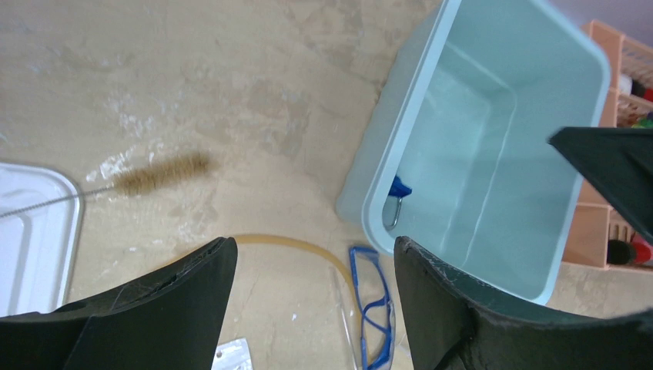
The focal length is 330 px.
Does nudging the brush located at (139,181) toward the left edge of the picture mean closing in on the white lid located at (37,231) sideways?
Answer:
yes
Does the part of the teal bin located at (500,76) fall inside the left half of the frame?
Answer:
no
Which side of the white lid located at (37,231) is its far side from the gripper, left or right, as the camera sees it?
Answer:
left
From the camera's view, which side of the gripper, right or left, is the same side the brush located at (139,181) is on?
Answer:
left
